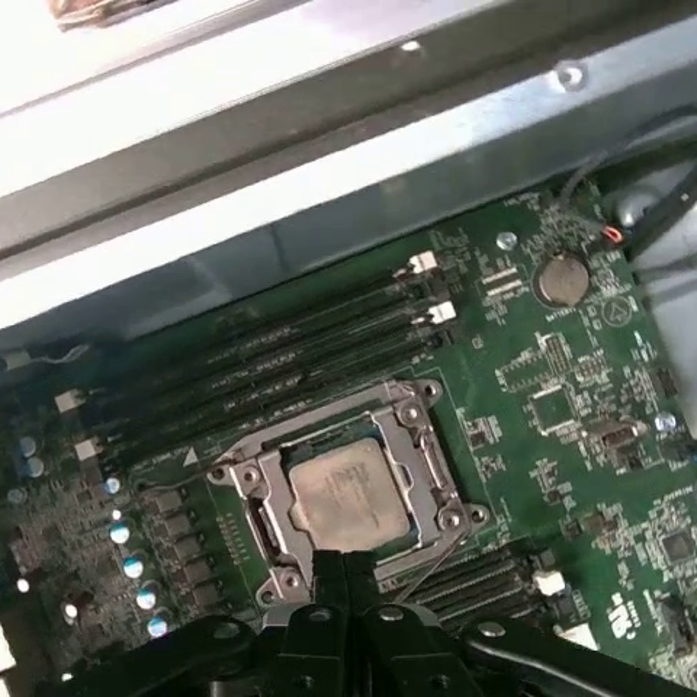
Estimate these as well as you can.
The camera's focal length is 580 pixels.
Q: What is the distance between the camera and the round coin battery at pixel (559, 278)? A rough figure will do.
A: Around 23 cm
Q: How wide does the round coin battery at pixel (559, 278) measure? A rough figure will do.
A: Around 2 cm
